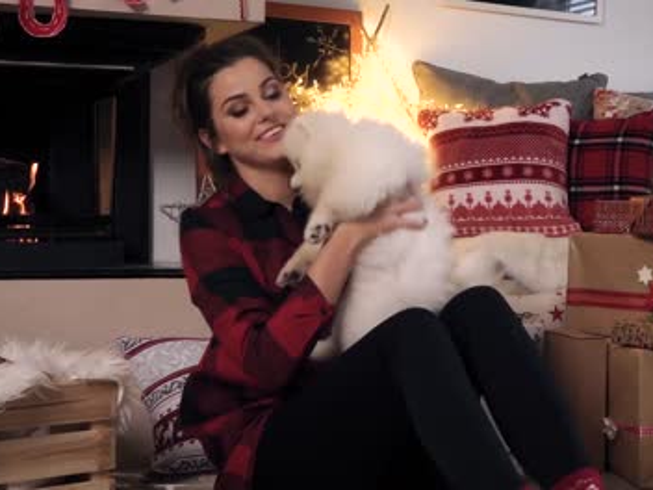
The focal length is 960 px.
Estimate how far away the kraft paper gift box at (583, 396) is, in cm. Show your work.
Opposite edges: (597, 335), (594, 465)
Real size ≈ 29.4 cm
Size in pixels = √((597 - 594)² + (465 - 335)²) = 130 px
Depth = focal length × real size / size in pixels = 960 × 29.4 / 130 = 217.1 cm
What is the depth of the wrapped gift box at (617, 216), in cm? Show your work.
Opposite edges: (593, 208), (641, 209)
Real size ≈ 11.0 cm
Size in pixels = √((641 - 593)² + (209 - 208)²) = 48 px
Depth = focal length × real size / size in pixels = 960 × 11.0 / 48 = 220.0 cm
